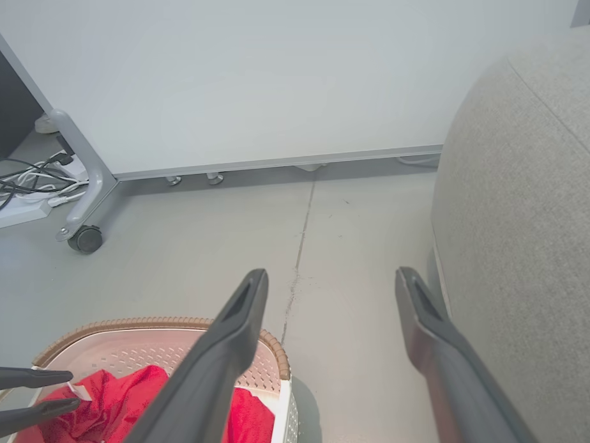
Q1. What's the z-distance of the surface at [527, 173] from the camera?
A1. 190 mm

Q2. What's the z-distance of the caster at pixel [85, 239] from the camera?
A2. 721 mm

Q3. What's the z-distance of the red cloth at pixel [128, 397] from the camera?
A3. 361 mm

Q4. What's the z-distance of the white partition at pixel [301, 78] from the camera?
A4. 592 mm

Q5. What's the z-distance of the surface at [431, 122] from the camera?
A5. 613 mm

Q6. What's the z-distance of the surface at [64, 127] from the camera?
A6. 722 mm

